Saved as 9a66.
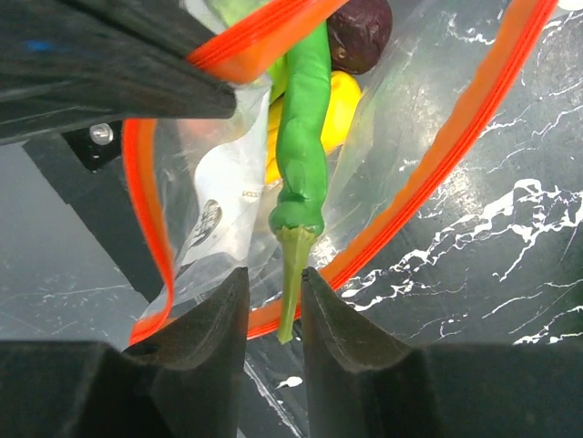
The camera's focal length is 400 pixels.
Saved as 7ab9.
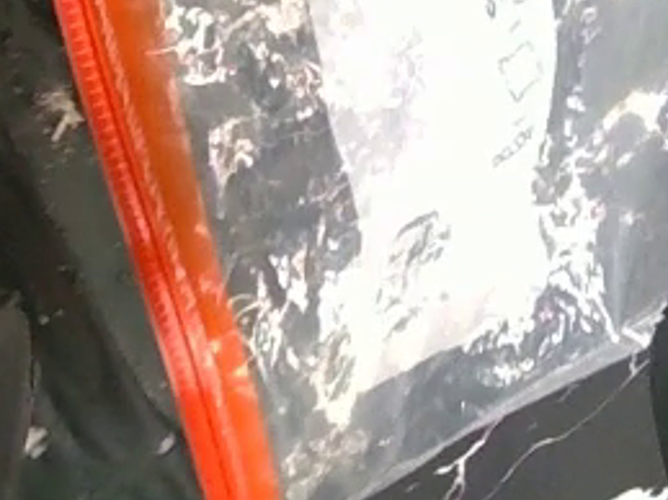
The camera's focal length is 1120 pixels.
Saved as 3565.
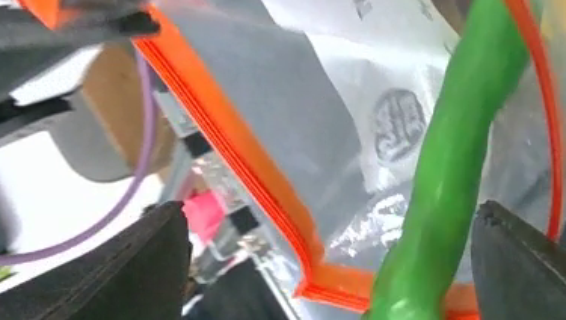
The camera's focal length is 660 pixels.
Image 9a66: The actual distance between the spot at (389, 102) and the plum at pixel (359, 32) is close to 110 millimetres.
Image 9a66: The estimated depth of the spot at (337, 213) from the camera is 348 millimetres.
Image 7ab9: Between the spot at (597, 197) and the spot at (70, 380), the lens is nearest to the spot at (70, 380).
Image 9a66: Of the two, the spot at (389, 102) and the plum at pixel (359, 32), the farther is the spot at (389, 102).
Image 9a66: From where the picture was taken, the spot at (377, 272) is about 359 millimetres away.
